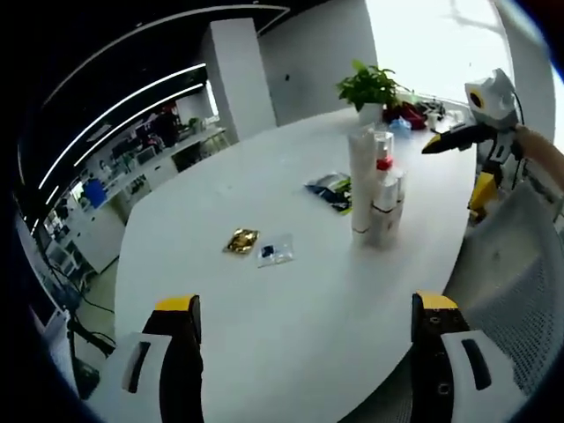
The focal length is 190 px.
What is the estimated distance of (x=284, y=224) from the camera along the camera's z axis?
37.5 cm

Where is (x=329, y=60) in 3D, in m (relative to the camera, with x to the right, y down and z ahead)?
(0.405, -2.249, 1.952)

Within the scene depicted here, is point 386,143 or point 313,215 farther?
point 313,215

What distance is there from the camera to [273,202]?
0.45 metres

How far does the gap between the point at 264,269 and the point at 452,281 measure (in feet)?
1.01

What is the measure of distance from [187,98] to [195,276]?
5.33 m

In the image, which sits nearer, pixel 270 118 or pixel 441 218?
pixel 441 218

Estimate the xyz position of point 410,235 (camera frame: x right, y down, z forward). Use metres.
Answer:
(0.192, 0.032, 0.288)

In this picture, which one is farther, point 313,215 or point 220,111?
point 220,111

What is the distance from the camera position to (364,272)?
25.7 centimetres

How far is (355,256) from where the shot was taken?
0.932 ft

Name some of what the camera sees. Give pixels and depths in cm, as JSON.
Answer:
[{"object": "white oval table", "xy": [264, 326], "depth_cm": 21.9}]

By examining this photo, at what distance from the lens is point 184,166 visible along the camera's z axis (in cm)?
274.3

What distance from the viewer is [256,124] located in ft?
8.54

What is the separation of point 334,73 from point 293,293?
9.405 ft

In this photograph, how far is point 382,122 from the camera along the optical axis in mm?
895

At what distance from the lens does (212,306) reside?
0.25 metres

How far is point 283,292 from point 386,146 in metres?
0.26
